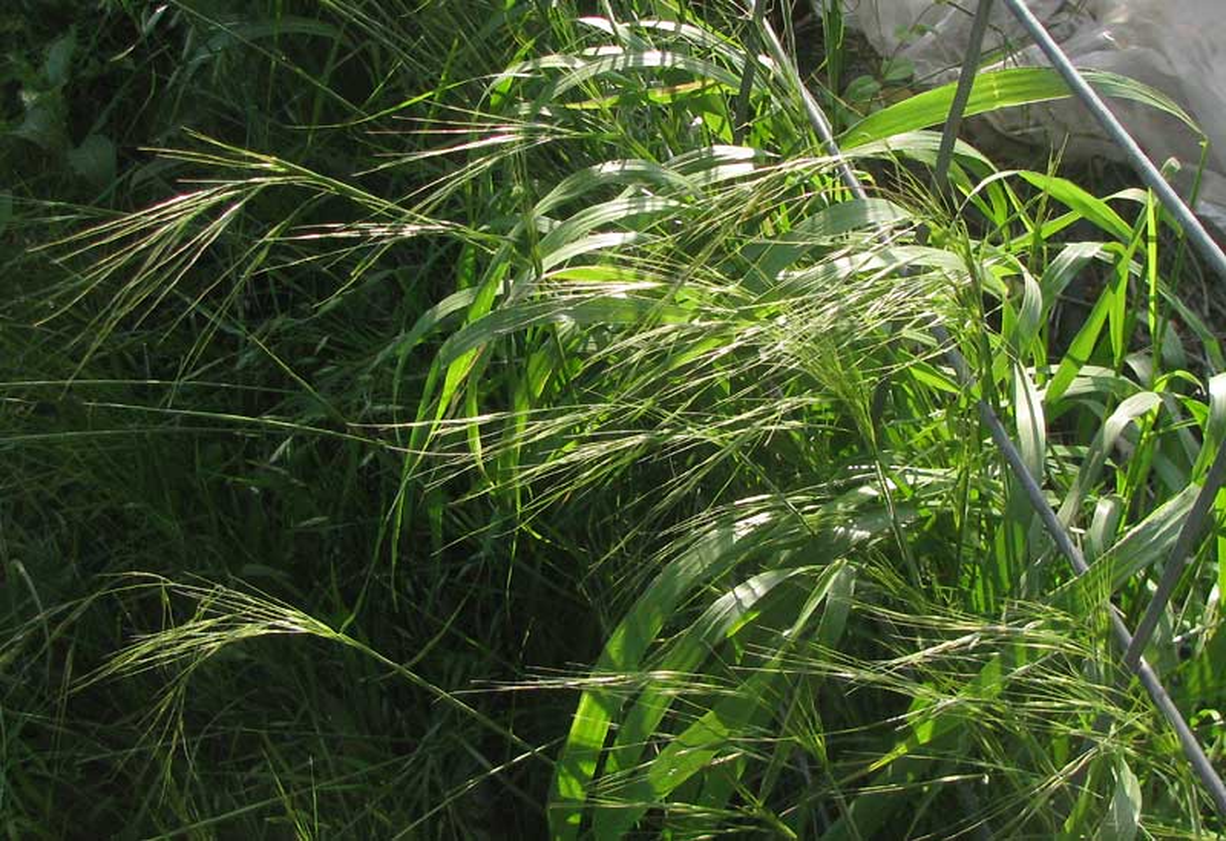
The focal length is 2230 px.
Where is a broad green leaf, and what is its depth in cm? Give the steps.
Location: (996, 98)
Edges: (843, 135), (1168, 98)
Span in the image = sqrt((1168 - 843)^2 + (135 - 98)^2) = 327 px
Physical span ≈ 20.0 cm
Distance from the camera = focal length * physical span / span in the image = 2230 * 20.0 / 327 = 136.4 cm
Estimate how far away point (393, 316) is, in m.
1.64
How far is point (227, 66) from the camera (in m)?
1.80
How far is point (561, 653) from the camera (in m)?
1.50
